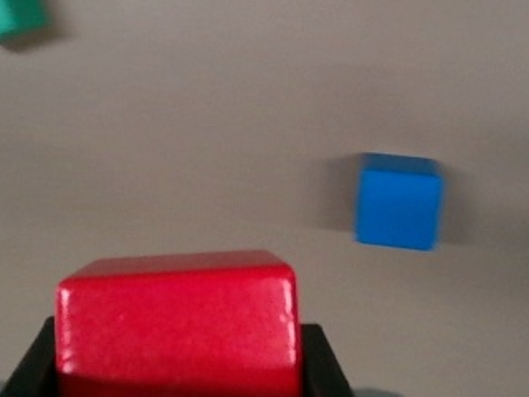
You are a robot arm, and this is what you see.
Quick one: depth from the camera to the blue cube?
0.398 m
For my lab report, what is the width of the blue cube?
0.053 m
